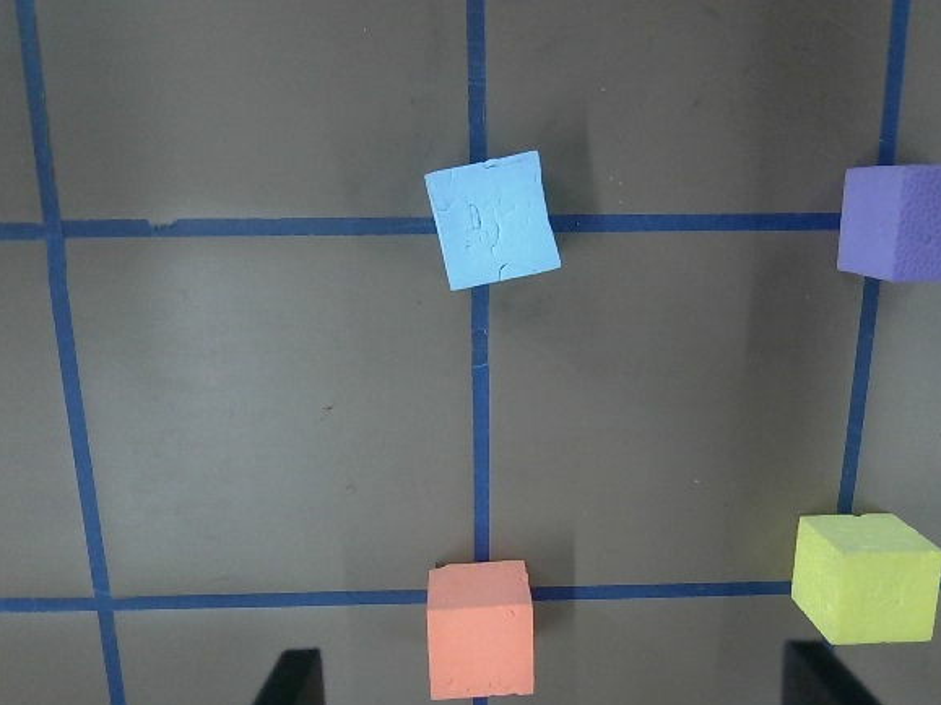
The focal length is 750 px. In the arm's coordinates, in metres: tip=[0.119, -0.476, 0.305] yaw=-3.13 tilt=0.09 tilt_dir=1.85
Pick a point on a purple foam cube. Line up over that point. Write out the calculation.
Purple foam cube: pixel (920, 220)
Where the gripper would land: (500, 393)
Offset right in the picture ≈ 0.218 m
Offset up in the picture ≈ 0.098 m
Picture right, in the arm's axes = (cos(yaw), sin(yaw)) = (cos(-3.13), sin(-3.13)) = (-1.000, -0.012)
Picture up, in the arm's axes = (-sin(yaw), cos(yaw)) = (0.012, -1.000)
Move = offset right × picture right + offset up × picture up = 0.218 × (-1.000, -0.012) + 0.098 × (0.012, -1.000) = (-0.217, -0.101) m
Goal = tip + move = (0.119, -0.476) + (-0.217, -0.101) = (-0.098, -0.577) m
Length of the move = √((-0.217)² + (-0.101)²) = 0.239 m
Lined up already (within 0.02 m)? 0.239 ≥ 0.02, so no
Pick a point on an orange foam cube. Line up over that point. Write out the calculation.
Orange foam cube: pixel (481, 629)
Where the gripper would land: (500, 393)
Offset right in the picture ≈ -0.015 m
Offset up in the picture ≈ -0.129 m
Picture right, in the arm's axes = (cos(yaw), sin(yaw)) = (cos(-3.13), sin(-3.13)) = (-1.000, -0.012)
Picture up, in the arm's axes = (-sin(yaw), cos(yaw)) = (0.012, -1.000)
Move = offset right × picture right + offset up × picture up = -0.015 × (-1.000, -0.012) + (-0.129) × (0.012, -1.000) = (0.013, 0.129) m
Goal = tip + move = (0.119, -0.476) + (0.013, 0.129) = (0.132, -0.347) m
Length of the move = √(0.013² + 0.129²) = 0.130 m
Lined up already (within 0.02 m)? 0.130 ≥ 0.02, so no
